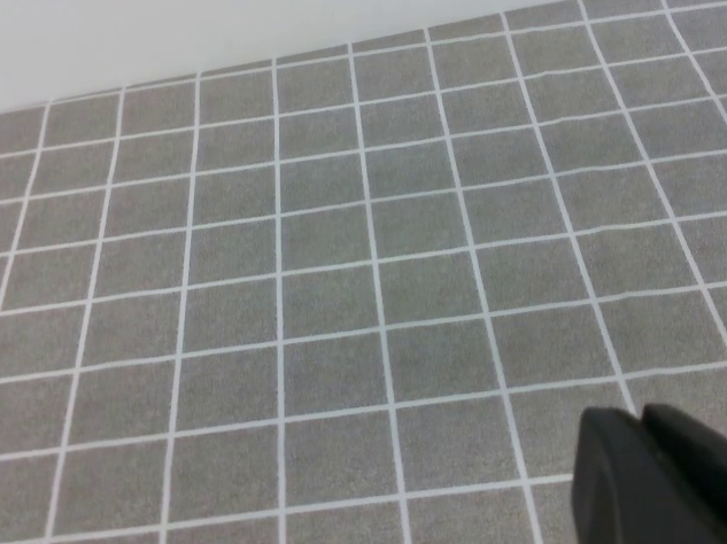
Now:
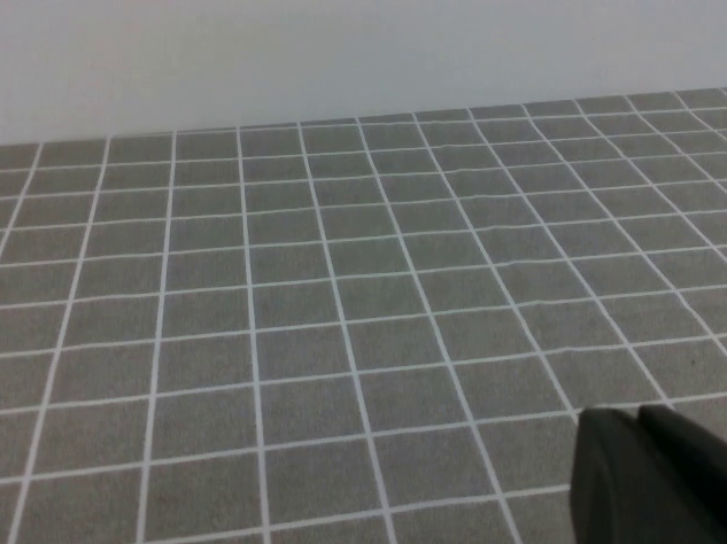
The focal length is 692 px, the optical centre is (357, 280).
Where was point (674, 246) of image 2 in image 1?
out of view
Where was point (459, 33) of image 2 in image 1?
out of view
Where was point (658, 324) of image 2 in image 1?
out of view
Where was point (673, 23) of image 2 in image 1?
out of view
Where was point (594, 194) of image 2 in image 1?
out of view
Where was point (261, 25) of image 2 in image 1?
out of view
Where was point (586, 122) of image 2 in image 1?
out of view
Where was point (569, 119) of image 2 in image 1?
out of view
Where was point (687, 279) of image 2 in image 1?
out of view
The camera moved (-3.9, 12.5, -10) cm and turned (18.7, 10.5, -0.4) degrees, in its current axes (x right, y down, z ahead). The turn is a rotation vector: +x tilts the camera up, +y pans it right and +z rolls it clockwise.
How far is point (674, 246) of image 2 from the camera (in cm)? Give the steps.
In image 1: out of view, so can't triangulate
Depth ≈ 45.7 cm
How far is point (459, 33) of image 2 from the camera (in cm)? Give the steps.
In image 1: out of view, so can't triangulate
Depth ≈ 54.7 cm
